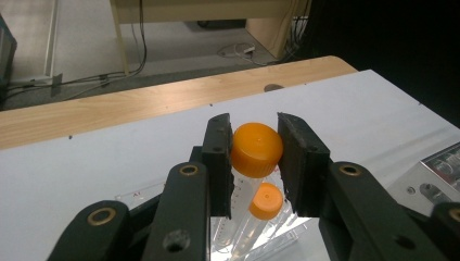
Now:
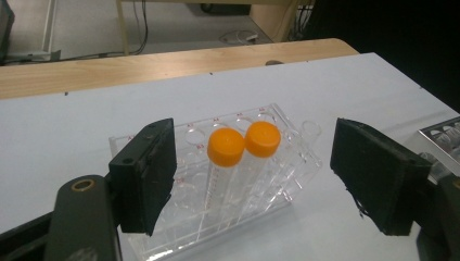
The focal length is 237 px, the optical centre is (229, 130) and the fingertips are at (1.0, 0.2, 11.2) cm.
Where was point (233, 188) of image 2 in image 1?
[238, 239]
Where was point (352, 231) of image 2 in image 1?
out of view
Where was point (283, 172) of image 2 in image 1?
[287, 218]
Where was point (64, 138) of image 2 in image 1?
[70, 186]
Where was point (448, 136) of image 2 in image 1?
[450, 165]
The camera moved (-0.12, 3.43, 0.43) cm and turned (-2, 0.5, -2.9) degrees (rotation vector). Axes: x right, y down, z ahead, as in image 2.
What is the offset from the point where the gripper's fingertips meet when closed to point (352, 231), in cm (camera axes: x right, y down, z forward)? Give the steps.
In image 1: out of view, so can't triangulate
Estimated depth ≈ 23.9 cm
Right of the camera = (x − centre x) × depth ÷ focal length = (352 − 229) × 23.9 ÷ 237 = 12.4 cm
Down from the camera = (y − centre y) × depth ÷ focal length = (231 − 130) × 23.9 ÷ 237 = 10.2 cm
Offset = (right, down, depth) − fingertips = (12.4, 10.2, 23.9) − (1.0, 0.2, 11.2) = (11.4, 10.0, 12.7) cm
Would closing now pinch that exact spot? no
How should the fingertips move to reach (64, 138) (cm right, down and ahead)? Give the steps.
In image 1: (70, 186)
Lens distortion: small
Corrected for the turn = (70, 186) rotated by (2, -0.5, 2.9) degrees = (66, 170)
Disparity in y = 170 − 138 = 32 px
Pixels from centre = 170 − 130 = 40 px
Depth = (focal length × move down − pixels from centre × move ahead) ÷ disparity = (237 × 3.43 − 40 × 0.43) ÷ 32 = (812.91 − 17.2) ÷ 32 = 795.71 ÷ 32 = 24.9 cm
Right of the camera ≈ -17.6 cm
Down from the camera ≈ 0.8 cm
Offset = (right, down, depth) − fingertips = (-17.6, 0.8, 24.9) − (1.0, 0.2, 11.2) = (-18.6, 0.6, 13.7) cm
Would closing now pinch that exact spot? no
